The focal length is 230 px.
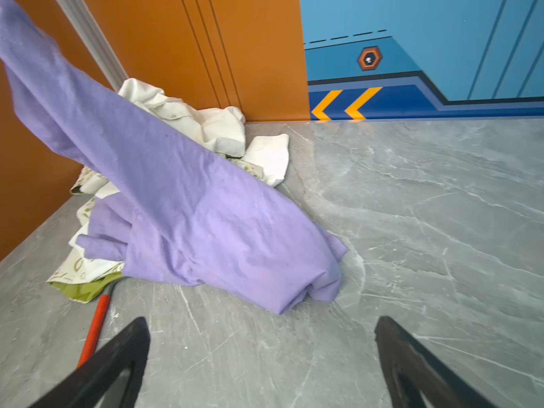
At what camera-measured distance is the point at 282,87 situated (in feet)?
1.901

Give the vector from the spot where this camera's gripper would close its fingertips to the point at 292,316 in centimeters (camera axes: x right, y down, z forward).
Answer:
(3.0, 8.4, 19.8)

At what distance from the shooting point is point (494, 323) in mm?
250

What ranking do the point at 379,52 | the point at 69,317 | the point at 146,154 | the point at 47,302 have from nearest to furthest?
1. the point at 146,154
2. the point at 69,317
3. the point at 47,302
4. the point at 379,52

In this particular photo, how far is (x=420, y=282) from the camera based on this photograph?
289mm

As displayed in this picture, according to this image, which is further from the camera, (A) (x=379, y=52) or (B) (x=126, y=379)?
(A) (x=379, y=52)

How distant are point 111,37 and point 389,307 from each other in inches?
35.93

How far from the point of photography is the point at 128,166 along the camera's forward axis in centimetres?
25.8

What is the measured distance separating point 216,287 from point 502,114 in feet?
2.022

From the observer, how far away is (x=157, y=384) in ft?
0.903

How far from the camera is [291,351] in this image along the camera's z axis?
27.0 cm

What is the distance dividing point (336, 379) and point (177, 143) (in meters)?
0.314

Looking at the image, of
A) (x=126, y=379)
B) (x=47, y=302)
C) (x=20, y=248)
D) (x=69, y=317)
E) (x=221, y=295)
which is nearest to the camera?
(x=126, y=379)

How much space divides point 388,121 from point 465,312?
0.378 meters

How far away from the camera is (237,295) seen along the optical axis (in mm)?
306

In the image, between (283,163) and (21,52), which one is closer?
(21,52)

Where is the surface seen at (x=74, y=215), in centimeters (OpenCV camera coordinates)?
(-48.2, 2.6, 53.7)

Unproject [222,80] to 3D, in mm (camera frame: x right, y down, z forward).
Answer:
(-138, -323, 620)

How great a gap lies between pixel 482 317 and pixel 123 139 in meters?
0.430

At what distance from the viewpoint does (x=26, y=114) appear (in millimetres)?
207

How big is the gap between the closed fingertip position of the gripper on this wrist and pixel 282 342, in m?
0.211

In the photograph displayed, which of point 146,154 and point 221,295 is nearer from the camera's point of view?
point 146,154

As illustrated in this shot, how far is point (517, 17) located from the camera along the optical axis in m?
0.373

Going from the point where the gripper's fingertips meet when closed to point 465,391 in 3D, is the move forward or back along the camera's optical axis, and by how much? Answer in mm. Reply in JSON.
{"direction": "back", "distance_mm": 34}

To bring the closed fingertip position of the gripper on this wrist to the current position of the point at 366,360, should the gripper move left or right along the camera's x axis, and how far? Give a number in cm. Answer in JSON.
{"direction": "right", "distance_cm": 10.5}

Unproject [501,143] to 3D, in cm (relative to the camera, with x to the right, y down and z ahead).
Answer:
(38.6, -9.5, 40.0)

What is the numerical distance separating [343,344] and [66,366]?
14.76 inches
